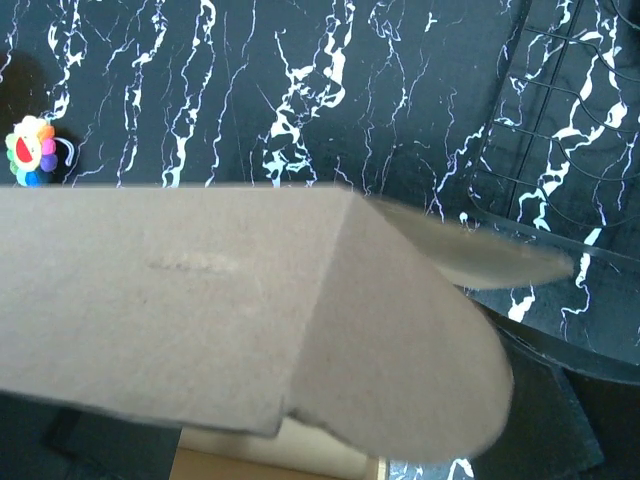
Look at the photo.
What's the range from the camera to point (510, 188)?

about 30.3 cm

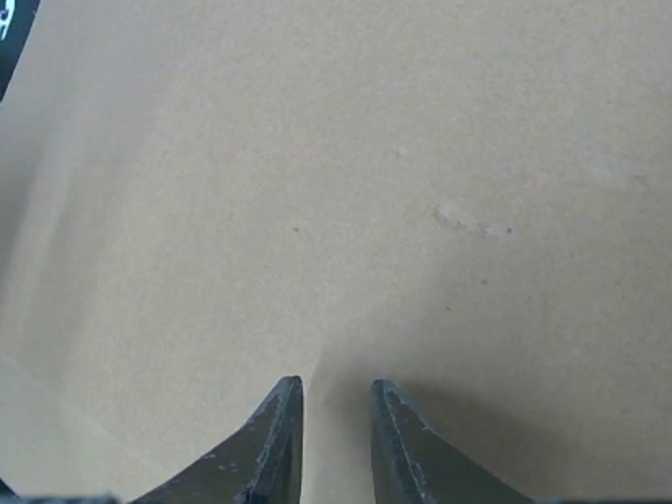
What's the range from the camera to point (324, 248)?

about 16.7 cm

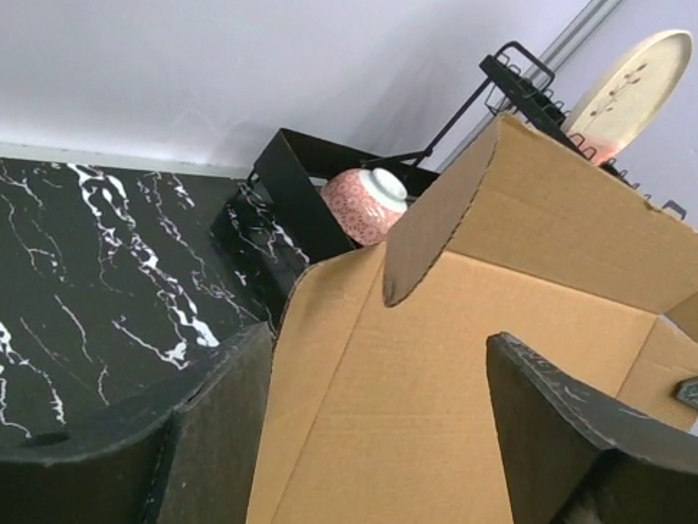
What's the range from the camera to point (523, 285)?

about 26.0 cm

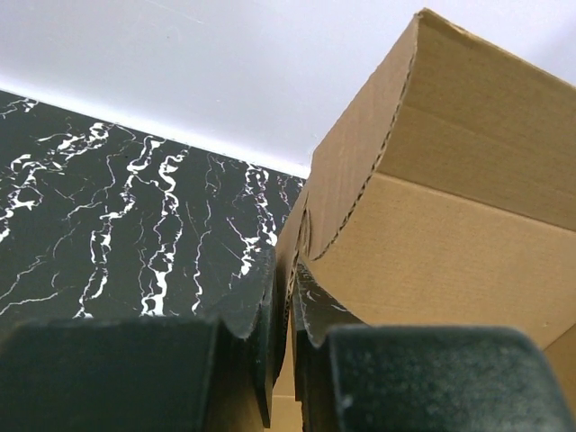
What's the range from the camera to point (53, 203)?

about 36.7 cm

